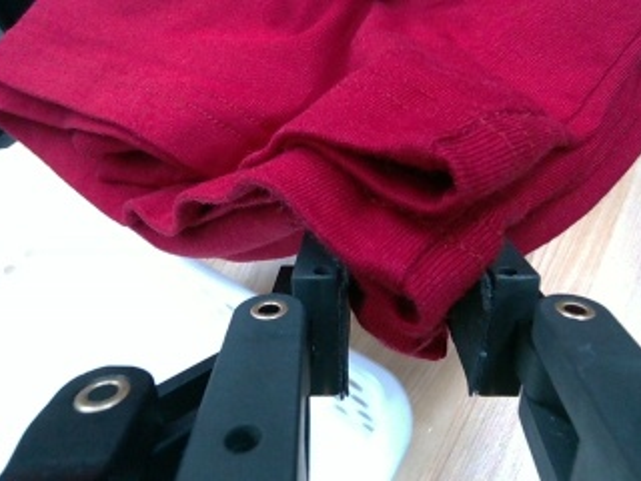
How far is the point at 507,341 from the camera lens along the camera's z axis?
78 millimetres

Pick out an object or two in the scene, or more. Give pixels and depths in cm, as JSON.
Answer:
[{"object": "garment", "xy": [387, 129], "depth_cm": 7.8}]

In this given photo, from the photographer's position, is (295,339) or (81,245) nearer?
(295,339)

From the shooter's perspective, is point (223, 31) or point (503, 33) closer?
point (503, 33)

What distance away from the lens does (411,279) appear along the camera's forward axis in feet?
0.25

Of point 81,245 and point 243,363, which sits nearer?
point 243,363

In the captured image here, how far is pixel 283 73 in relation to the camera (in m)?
0.12

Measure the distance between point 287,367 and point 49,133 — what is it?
14.2cm

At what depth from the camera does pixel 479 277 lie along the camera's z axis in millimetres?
78

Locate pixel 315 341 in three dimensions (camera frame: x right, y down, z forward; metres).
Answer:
(-0.001, 0.019, 0.083)

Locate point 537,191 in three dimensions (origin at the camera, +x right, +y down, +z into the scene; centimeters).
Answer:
(4.5, -1.0, 8.5)

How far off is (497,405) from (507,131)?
6.23 inches

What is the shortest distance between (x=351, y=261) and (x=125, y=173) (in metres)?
0.10

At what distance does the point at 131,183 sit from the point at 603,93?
0.14 metres

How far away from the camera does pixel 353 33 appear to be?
0.436 ft

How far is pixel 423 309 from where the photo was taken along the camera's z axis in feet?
0.25

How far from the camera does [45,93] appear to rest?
0.14m

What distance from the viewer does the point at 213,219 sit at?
0.10 metres
